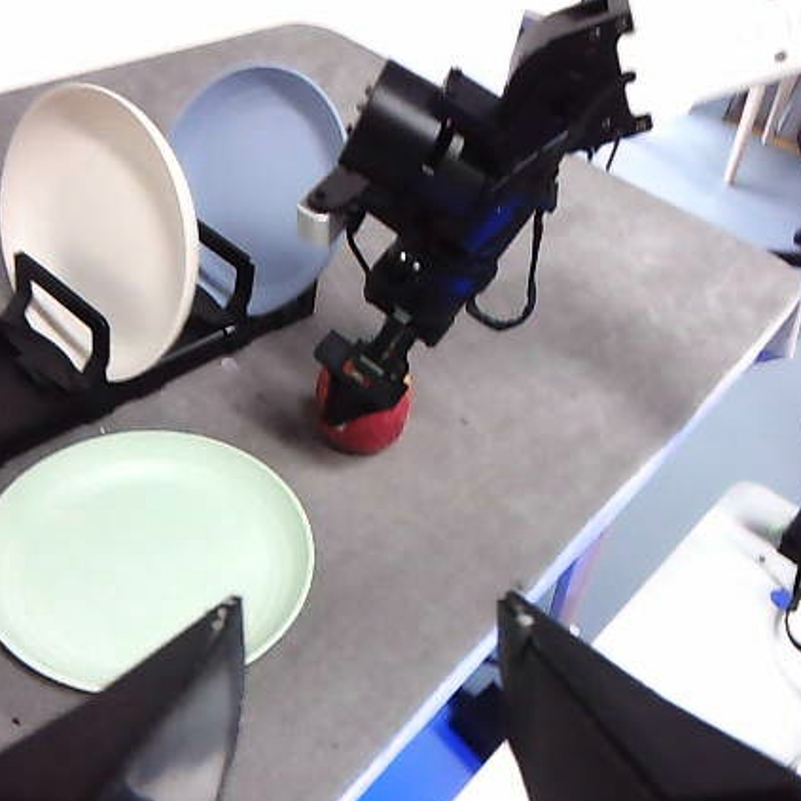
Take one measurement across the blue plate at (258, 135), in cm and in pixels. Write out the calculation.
True size: about 18.1 cm
Opposite edges: (221, 78), (323, 266)
Size in the image = sqrt((323 - 221)^2 + (266 - 78)^2) = 214 px
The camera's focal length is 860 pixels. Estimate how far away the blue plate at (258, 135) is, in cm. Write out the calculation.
Depth = focal length * true size / size in the image = 860 * 18.1 / 214 = 72.7 cm
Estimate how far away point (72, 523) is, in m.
0.551
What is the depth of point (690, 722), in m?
0.091
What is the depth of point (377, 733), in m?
0.495
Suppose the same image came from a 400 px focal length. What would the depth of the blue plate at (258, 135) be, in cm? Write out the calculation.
Depth = focal length * true size / size in the image = 400 * 18.1 / 214 = 33.8 cm
